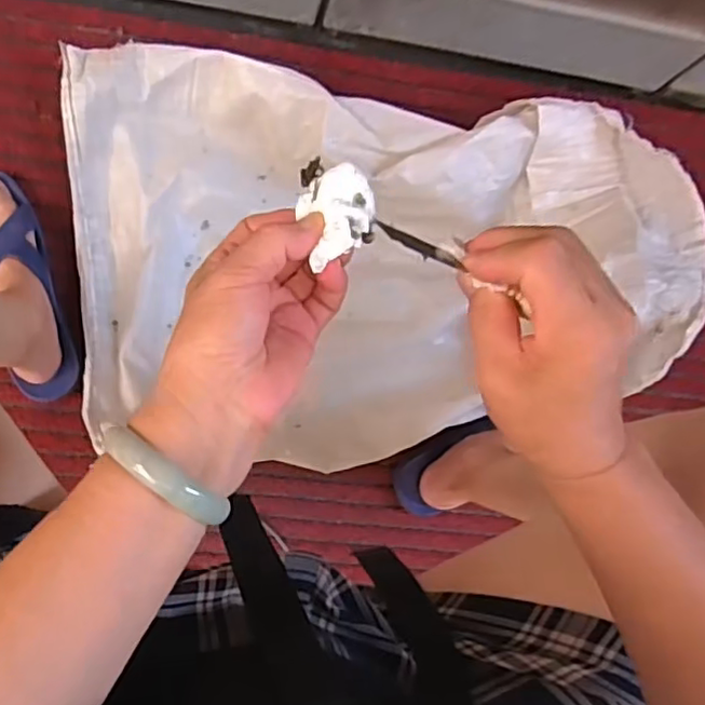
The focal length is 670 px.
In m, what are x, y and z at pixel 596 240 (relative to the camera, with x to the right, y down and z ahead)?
(0.249, -0.111, 0.785)

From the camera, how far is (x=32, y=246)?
738mm

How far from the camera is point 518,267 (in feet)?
1.064

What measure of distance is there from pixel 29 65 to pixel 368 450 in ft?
1.972

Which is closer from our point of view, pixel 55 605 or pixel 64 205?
pixel 55 605

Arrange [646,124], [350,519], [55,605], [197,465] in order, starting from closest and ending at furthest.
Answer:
1. [55,605]
2. [197,465]
3. [350,519]
4. [646,124]

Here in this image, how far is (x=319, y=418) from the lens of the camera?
2.699ft

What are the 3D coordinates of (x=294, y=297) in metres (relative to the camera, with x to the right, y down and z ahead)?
(-0.035, -0.028, 0.372)

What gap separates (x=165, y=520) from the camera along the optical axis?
28.4 cm

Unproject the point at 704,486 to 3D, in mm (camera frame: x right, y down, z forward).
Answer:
(230, 94, 482)

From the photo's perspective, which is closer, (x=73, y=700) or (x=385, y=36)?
(x=73, y=700)

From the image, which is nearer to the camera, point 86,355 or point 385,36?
point 86,355

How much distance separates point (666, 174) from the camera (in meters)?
0.812

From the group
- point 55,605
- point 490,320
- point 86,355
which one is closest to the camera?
point 55,605

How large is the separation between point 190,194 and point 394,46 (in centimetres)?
32.2

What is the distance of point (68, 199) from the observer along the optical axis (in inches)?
30.41

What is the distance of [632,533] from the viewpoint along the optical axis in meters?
0.339

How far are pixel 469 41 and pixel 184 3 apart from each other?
33.7cm

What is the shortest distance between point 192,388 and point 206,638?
0.520 feet

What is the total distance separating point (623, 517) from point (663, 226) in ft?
1.843

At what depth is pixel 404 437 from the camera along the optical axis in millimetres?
814

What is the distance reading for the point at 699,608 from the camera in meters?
0.331

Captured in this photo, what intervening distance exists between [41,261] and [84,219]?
0.230ft
